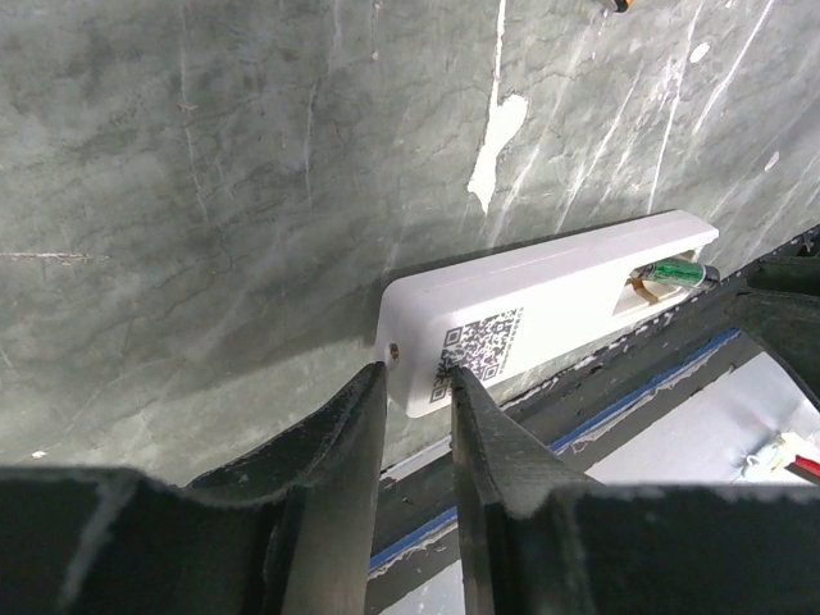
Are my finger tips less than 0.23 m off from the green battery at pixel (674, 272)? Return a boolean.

True

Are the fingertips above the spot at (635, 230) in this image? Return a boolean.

False

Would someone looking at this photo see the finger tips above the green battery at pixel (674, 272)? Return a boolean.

False

